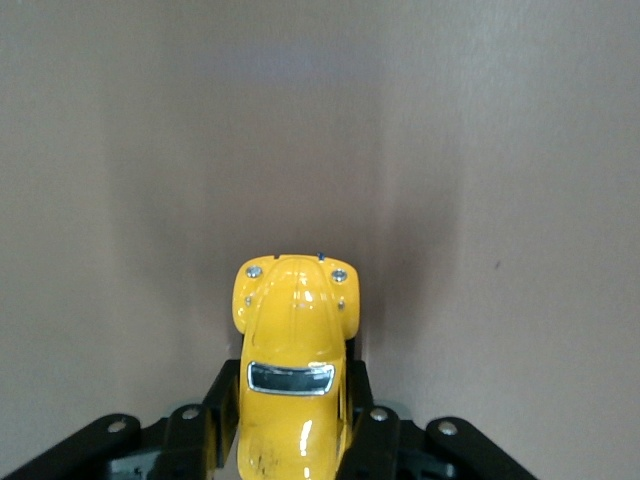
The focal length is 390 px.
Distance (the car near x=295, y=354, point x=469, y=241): 7.5 centimetres
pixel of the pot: no pot visible
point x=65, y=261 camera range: 16.5 centimetres
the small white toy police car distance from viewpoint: not visible
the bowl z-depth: not in this picture
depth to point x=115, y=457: 10.0 centimetres
